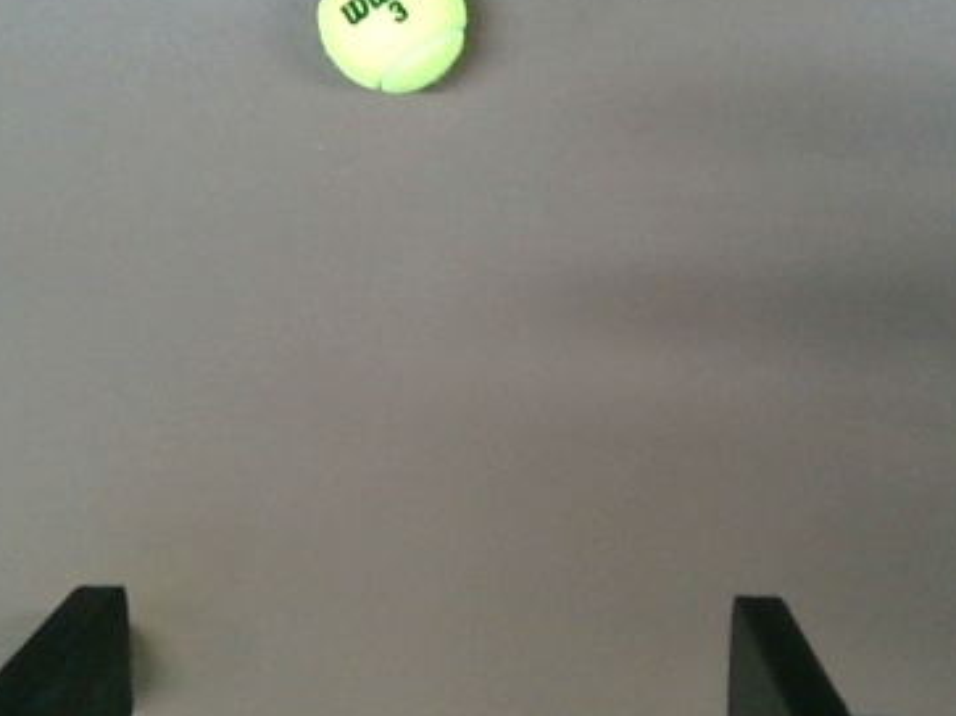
From this vantage point, how far off is the yellow-green tennis ball near <391, 11>? I need it in cm. Roughly is fine. around 45 centimetres
Teleop check: in the wrist view, should I jog up or down to line up with the yellow-green tennis ball near <391, 11>, and how far? I need it in cm. Roughly is fine. up: 15 centimetres
left or right of the jaws: the yellow-green tennis ball near <391, 11> left
